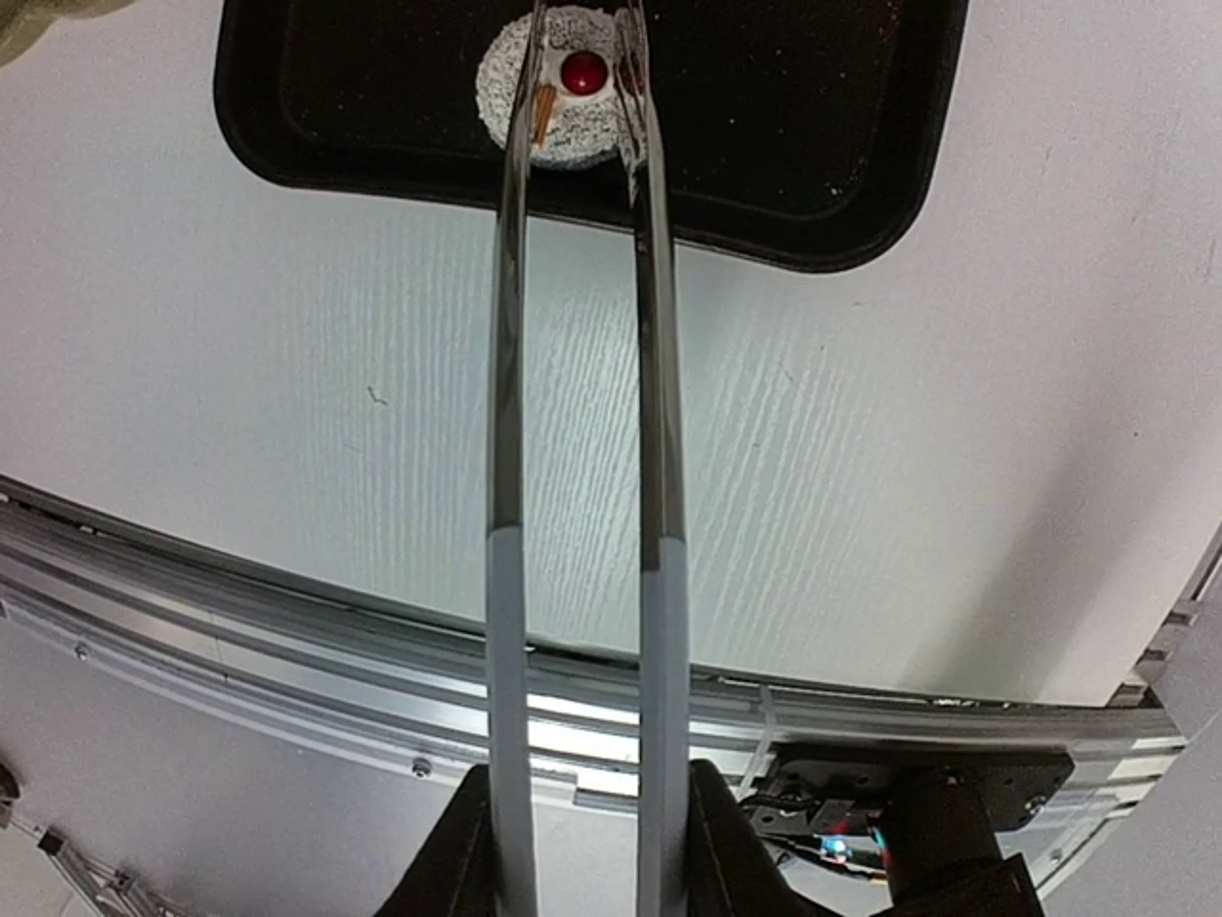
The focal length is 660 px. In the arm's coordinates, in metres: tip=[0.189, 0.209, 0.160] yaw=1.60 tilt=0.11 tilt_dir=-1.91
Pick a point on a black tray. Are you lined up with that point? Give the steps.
Black tray: pixel (799, 106)
Where the gripper would land: (635, 417)
Error right in the image: about 0.054 m
Error up in the image: about 0.114 m
Image right, in the arm's axes = (cos(yaw), sin(yaw)) = (cos(1.60), sin(1.60)) = (-0.029, 1.000)
Image up, in the arm's axes = (-sin(yaw), cos(yaw)) = (-1.000, -0.029)
Move = error right * image right + error up * image up = 0.054 * (-0.029, 1.000) + 0.114 * (-1.000, -0.029) = (-0.116, 0.051) m
Target = tip + move = (0.189, 0.209) + (-0.116, 0.051) = (0.073, 0.260) m
Length of the move = sqrt((-0.116)^2 + 0.051^2) = 0.127 m
Lined up (within 0.02 m)? 0.127 >= 0.02, so no
